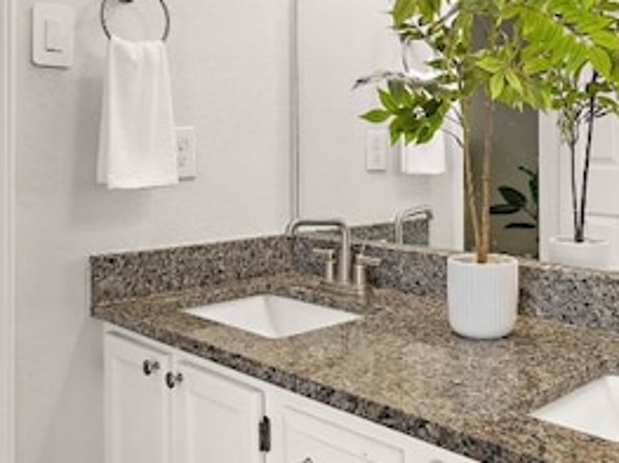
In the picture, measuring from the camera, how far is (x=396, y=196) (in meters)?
1.91

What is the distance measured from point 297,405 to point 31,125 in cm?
86

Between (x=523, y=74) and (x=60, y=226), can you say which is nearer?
(x=523, y=74)

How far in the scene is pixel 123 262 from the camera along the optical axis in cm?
181

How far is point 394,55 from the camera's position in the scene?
1.88 meters

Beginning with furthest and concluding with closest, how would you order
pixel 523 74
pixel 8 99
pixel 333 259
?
pixel 333 259 > pixel 8 99 > pixel 523 74

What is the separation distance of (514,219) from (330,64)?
713mm

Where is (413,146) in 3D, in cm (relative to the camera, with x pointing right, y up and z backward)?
(25, 21, -183)

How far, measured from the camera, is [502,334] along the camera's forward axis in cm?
141

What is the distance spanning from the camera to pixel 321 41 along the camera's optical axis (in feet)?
6.64

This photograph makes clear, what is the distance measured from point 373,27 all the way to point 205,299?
0.78 meters

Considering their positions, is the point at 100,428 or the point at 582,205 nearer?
the point at 582,205

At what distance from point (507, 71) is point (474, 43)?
0.19 meters

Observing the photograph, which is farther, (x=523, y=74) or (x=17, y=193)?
(x=17, y=193)

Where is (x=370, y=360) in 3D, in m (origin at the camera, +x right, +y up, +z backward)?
(0.11, -0.21, -1.31)

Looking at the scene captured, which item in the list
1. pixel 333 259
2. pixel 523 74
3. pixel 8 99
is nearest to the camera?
pixel 523 74

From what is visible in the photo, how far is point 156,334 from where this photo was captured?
158cm

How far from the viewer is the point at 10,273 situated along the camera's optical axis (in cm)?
167

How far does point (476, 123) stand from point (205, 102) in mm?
706

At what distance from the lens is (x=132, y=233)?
1.84m

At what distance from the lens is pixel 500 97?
1350 mm

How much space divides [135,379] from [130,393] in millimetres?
39

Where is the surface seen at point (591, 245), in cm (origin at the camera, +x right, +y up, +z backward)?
(56, -3, -148)
